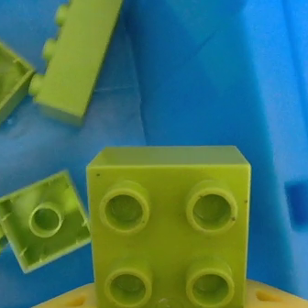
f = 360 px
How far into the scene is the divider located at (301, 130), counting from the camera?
Looks like 8.6 centimetres.
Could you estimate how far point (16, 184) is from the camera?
Close to 16.9 centimetres.
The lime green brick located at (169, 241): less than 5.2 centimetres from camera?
no
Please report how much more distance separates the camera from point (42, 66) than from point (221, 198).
10.6 centimetres behind.
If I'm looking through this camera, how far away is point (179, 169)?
It's roughly 6.6 centimetres from the lens.
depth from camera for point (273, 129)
The depth is 8.6 centimetres.
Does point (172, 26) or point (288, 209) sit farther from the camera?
It's point (172, 26).
